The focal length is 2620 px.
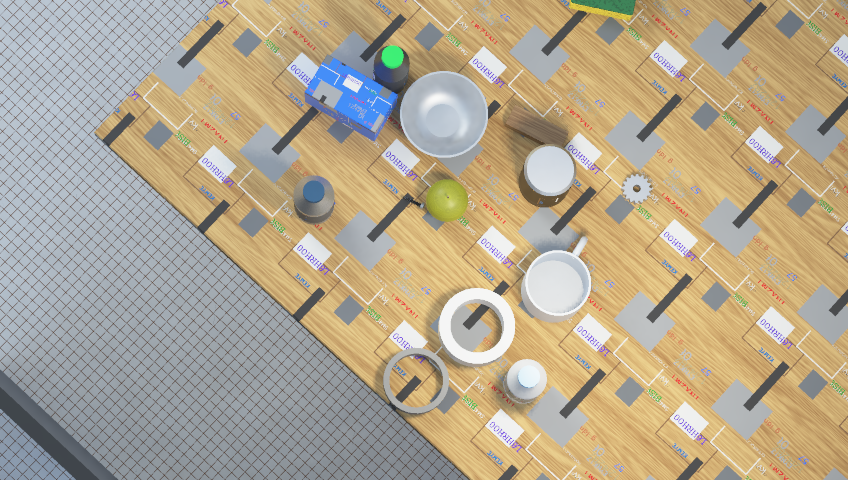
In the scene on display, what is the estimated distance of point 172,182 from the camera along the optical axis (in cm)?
374.6

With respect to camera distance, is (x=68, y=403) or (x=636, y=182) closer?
(x=636, y=182)

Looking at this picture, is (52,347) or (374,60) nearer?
(374,60)

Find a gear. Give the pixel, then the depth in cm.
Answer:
(640,185), 375.2 cm

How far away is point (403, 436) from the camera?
15.109 ft

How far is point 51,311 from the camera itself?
4.62 m

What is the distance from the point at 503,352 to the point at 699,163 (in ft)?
1.32

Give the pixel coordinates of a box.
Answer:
(350, 97)

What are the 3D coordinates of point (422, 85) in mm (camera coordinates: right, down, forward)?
(-2, -221, 3748)

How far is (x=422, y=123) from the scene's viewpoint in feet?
12.36

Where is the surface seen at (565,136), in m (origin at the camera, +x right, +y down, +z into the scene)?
(0.203, -0.148, 3.755)

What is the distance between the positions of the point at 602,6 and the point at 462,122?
0.26 m

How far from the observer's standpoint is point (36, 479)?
4.57 m

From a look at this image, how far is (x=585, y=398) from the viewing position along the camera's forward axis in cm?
372.1

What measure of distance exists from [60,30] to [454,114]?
1.17 metres

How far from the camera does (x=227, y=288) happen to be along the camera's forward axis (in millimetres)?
4632

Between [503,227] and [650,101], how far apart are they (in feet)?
0.93

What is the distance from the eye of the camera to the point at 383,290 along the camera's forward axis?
3734 mm
